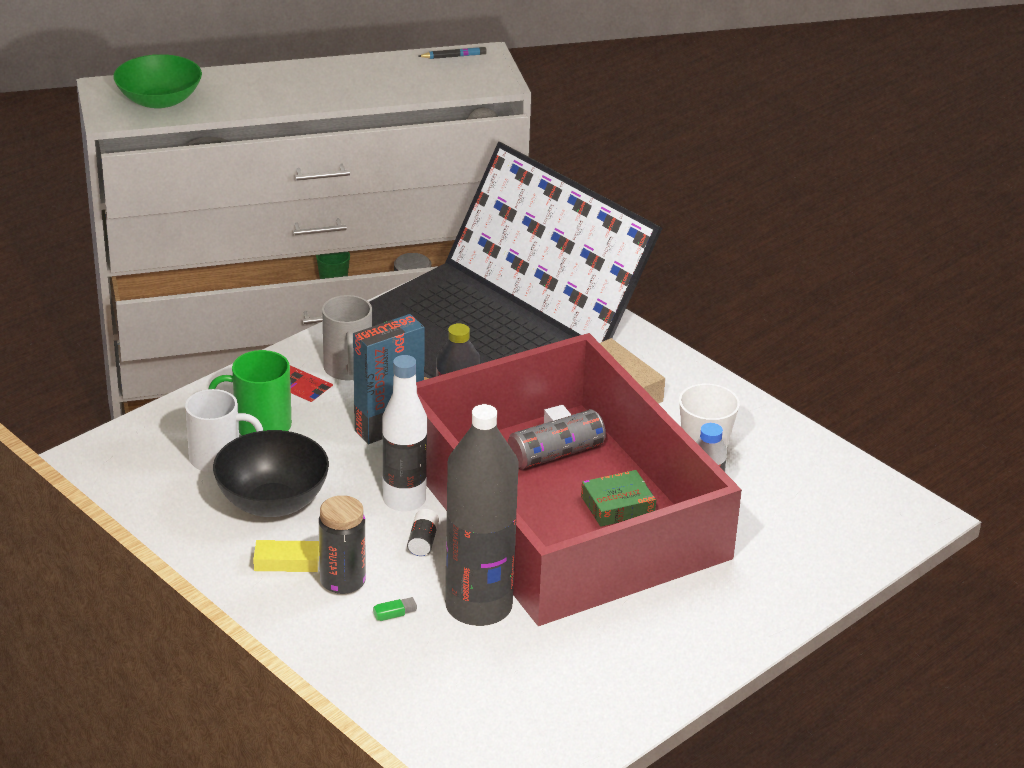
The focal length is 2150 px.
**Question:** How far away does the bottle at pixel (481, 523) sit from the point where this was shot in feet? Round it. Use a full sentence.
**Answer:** From the lens, the bottle at pixel (481, 523) is about 9 ft away.

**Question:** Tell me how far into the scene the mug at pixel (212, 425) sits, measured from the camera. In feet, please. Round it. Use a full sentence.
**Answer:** From where the picture was taken, the mug at pixel (212, 425) is about 10 ft away.

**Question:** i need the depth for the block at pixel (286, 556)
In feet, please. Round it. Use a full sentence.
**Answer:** Looking through the camera, the block at pixel (286, 556) is about 9 ft away.

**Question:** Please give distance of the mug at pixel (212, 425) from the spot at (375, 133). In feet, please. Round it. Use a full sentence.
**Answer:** The distance of the mug at pixel (212, 425) from the spot at (375, 133) is about 4 ft.

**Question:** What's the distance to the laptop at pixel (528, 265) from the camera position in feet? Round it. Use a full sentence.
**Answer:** The laptop at pixel (528, 265) sits 11 ft from the camera.

